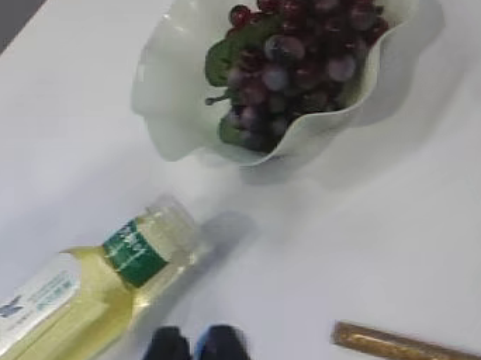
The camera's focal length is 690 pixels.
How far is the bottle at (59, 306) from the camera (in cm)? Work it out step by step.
Real span ~ 7.2 cm
Opposite edges: (34, 276), (99, 353)
Span in pixels = sqrt((99 - 34)**2 + (353 - 276)**2) = 101 px
Distance = focal length * real span / span in pixels = 690 * 7.2 / 101 = 49.2 cm
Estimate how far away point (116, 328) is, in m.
0.493
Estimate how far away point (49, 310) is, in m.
0.471
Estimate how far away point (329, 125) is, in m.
0.479
